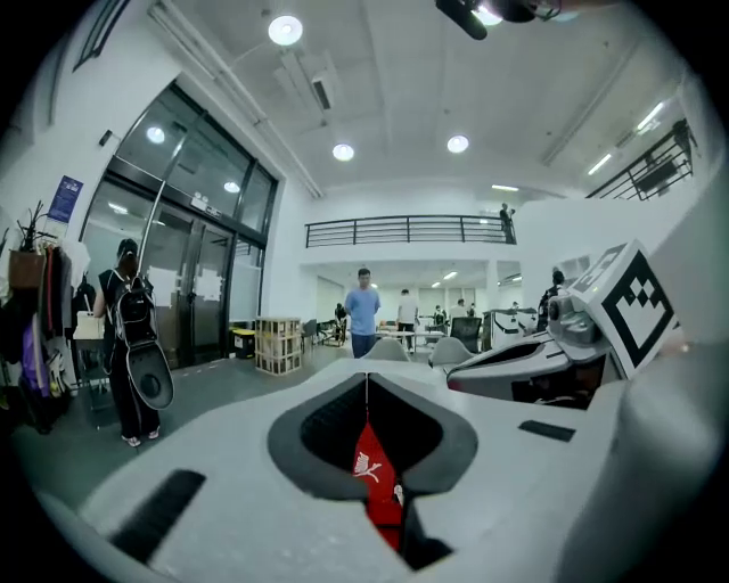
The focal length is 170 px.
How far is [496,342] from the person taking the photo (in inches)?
114.67

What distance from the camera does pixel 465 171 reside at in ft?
12.319

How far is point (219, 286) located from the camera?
8.455 feet

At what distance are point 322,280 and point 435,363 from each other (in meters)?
4.629

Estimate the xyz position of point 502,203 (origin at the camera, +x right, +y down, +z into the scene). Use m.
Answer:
(3.975, -2.518, 3.844)

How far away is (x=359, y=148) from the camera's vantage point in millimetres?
3506

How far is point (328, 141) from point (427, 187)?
292.3 cm

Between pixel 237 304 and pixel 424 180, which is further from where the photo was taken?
pixel 424 180

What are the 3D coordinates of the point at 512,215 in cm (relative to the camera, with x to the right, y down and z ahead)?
(425.0, -216.5, 383.3)

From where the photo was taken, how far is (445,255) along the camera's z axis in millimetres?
4122

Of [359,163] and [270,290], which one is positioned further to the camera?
[359,163]

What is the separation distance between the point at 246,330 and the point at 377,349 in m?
2.851

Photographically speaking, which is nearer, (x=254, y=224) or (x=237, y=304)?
(x=237, y=304)

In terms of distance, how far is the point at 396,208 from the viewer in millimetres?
4457

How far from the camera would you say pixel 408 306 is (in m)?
4.328

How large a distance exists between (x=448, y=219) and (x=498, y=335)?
3149 mm

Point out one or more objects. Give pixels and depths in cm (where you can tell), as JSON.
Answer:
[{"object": "backpack", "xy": [375, 479]}, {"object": "wooden crate", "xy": [276, 345], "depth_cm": 235.5}]

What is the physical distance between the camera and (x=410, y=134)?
120.12 inches
